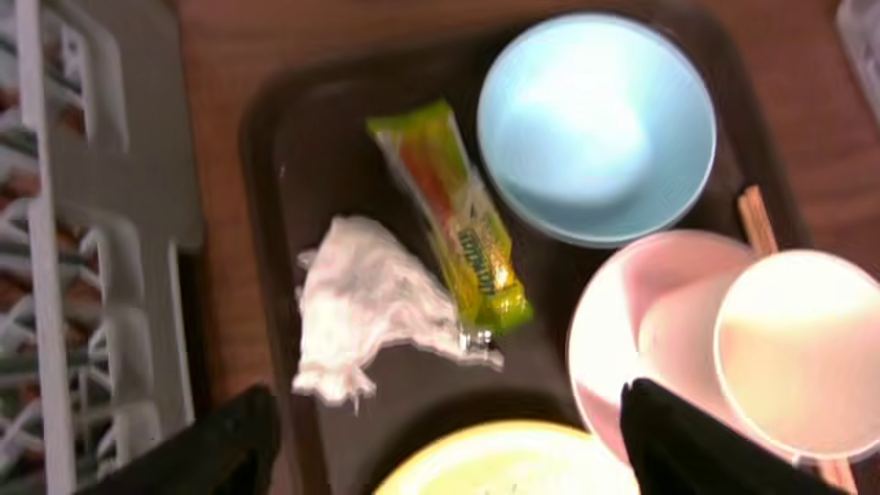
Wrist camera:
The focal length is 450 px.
> In which direction and by how much should the end effector translate sideways to align with the textured dark brown tray at pixel column 316, row 176?
2.9 inches left
> Along the approach vector, what's the offset from the TCP to the big yellow plate at pixel column 520, row 458?
3.5 inches
> What is the forward (approach-axis) distance from the jaw tips to the white tissue at pixel column 374, row 301?
4.7 inches
> how far do my fingers have to go to hit the light blue bowl at pixel column 597, row 114, each way
3.7 inches right, then 1.0 inches up, then 8.1 inches forward
